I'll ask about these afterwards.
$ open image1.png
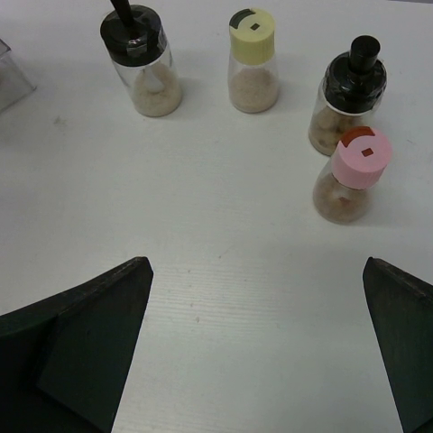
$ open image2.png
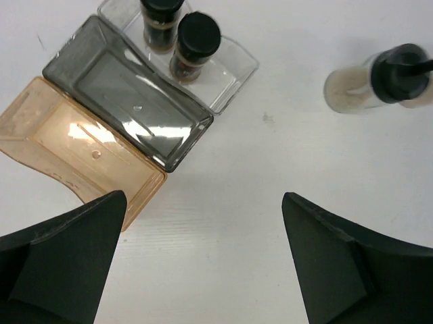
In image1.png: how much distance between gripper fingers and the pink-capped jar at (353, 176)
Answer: The fingertips are 7 in from the pink-capped jar at (353, 176).
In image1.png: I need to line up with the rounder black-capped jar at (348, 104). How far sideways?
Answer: Best guess: 3 in right.
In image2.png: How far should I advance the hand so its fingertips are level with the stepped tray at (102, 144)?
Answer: Looks like 6 in.
